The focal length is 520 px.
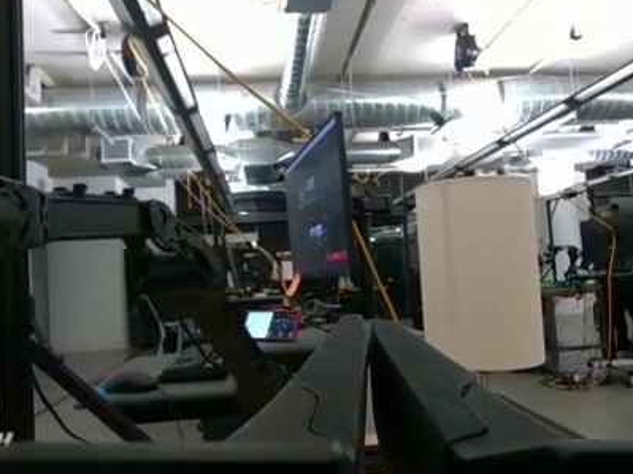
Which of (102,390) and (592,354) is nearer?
(102,390)

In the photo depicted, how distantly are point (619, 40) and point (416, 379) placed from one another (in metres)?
4.68

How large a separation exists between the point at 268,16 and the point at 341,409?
360.9 centimetres

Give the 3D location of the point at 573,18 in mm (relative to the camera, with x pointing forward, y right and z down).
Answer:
(3554, 1793, -1524)

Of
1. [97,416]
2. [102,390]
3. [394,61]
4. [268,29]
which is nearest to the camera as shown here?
[97,416]

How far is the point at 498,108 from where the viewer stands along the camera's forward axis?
14.270ft

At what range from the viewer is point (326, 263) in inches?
50.49

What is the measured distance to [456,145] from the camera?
4.87 meters

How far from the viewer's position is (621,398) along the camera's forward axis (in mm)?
3425

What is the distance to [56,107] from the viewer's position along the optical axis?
3.91 meters

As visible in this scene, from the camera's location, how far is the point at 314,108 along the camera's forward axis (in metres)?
4.24

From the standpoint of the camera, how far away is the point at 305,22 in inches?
121.97

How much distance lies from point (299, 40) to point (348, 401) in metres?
3.41

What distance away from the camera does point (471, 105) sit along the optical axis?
14.189ft

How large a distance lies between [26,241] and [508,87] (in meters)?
4.48

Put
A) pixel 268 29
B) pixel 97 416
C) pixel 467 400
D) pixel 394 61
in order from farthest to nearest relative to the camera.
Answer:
pixel 394 61
pixel 268 29
pixel 97 416
pixel 467 400

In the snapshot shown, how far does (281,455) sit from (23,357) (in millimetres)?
795

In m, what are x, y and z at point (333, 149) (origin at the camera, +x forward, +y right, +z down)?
(1.167, 0.040, -0.197)

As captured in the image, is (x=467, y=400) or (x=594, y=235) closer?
(x=467, y=400)

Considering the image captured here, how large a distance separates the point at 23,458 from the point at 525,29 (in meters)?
4.20

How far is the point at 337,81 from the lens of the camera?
425.5cm

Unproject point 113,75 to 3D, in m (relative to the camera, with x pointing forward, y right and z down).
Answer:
(3.880, -1.519, -1.211)

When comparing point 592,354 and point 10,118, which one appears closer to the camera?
point 10,118
